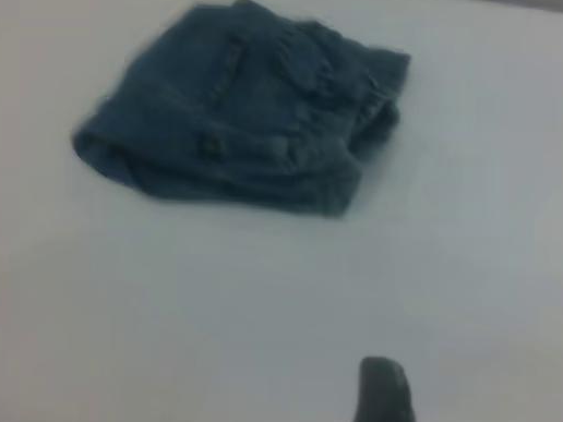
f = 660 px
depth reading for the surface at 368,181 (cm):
60
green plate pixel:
No green plate visible.
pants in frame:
Yep.
